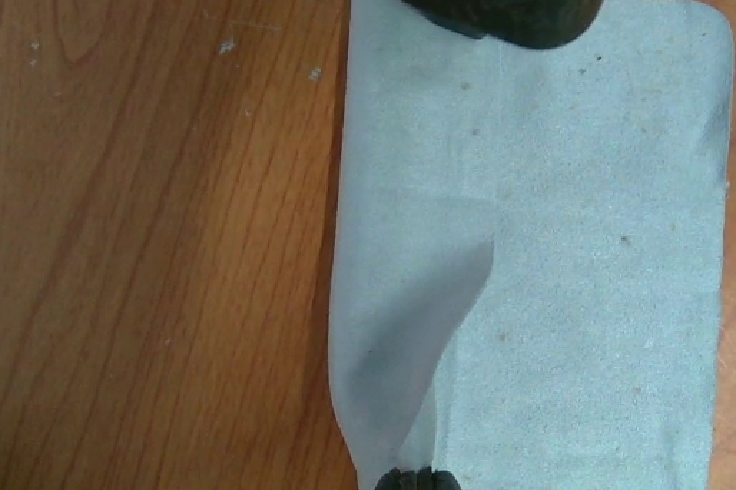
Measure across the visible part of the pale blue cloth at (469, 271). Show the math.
True size ≈ 9.3 cm
Endpoints: (334, 264), (721, 286)
Apparent size = √((721 - 334)² + (286 - 264)²) = 388 px
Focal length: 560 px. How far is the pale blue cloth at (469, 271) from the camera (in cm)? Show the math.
Distance from the camera = focal length · true size / apparent size = 560 · 9.3 / 388 = 13.4 cm
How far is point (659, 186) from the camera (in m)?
0.134
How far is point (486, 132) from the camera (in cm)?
13.4
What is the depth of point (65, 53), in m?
0.138
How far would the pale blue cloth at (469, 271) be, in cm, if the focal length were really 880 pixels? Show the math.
Distance from the camera = focal length · true size / apparent size = 880 · 9.3 / 388 = 21.1 cm
